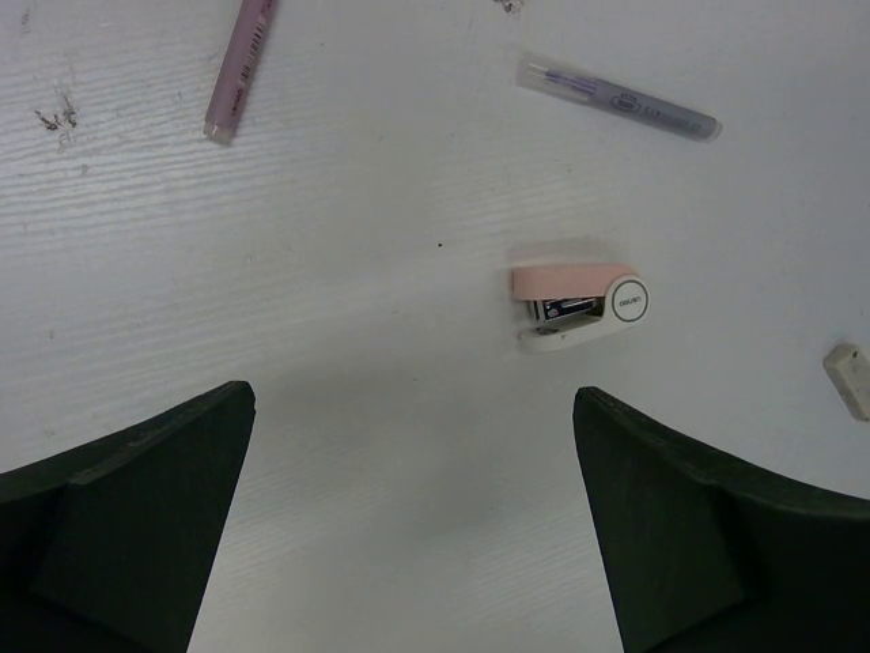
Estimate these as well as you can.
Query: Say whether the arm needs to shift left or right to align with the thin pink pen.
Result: left
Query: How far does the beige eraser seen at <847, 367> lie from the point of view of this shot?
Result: 13.0 inches
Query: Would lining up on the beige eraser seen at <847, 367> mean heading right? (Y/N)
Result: Y
